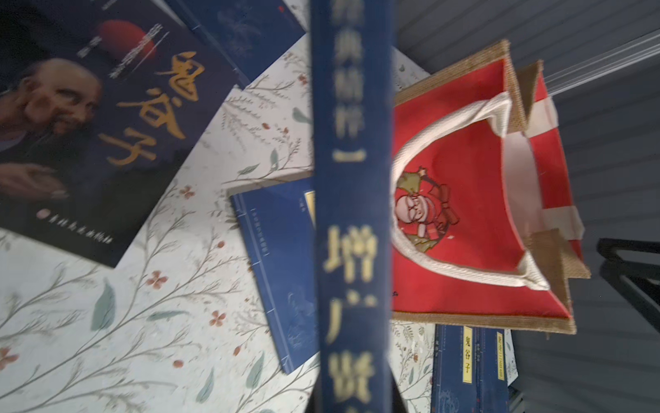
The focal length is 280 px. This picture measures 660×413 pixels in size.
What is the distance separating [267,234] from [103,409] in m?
0.171

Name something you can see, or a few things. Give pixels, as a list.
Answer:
- blue book [353, 209]

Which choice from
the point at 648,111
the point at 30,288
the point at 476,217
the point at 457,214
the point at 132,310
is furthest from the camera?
the point at 648,111

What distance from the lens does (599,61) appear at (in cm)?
59.3

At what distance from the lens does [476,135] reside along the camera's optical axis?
243 millimetres

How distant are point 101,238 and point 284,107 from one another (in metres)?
0.228

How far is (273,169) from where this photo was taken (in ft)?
1.108

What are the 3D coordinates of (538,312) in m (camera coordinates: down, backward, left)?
(0.091, -0.241, -0.192)

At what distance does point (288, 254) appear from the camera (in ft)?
1.049

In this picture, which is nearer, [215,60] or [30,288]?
[30,288]

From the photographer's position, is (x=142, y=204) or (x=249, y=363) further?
(x=249, y=363)

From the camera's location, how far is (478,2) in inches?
18.60

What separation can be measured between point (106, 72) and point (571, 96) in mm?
907

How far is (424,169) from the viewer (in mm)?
319

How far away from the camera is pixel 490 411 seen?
54.4 centimetres

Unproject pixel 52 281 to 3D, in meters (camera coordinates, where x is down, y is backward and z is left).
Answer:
(0.049, -0.212, 0.194)

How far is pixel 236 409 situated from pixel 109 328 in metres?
0.129

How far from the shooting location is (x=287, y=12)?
367mm
